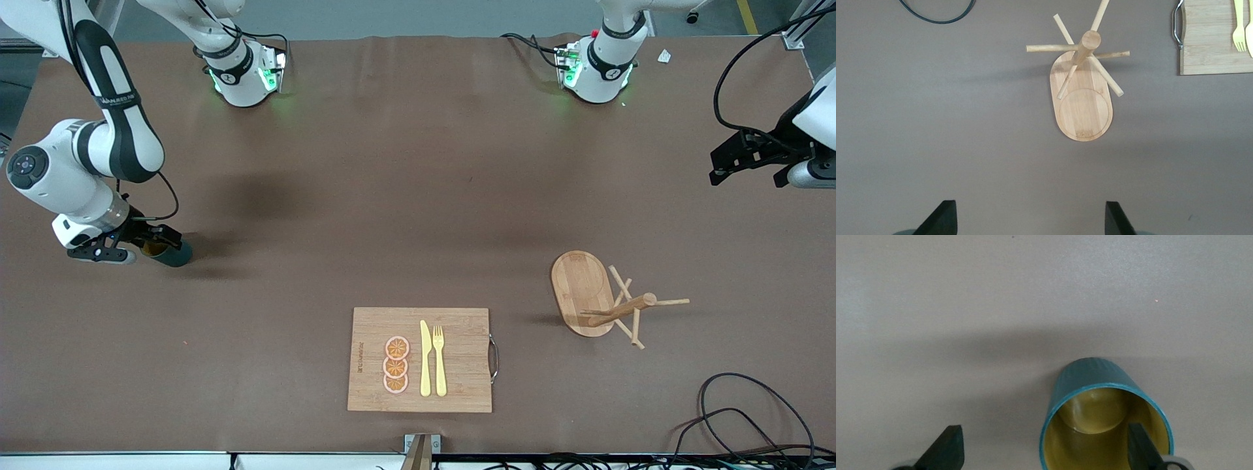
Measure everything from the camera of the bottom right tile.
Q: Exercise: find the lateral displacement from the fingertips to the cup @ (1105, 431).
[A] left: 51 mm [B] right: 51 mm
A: B
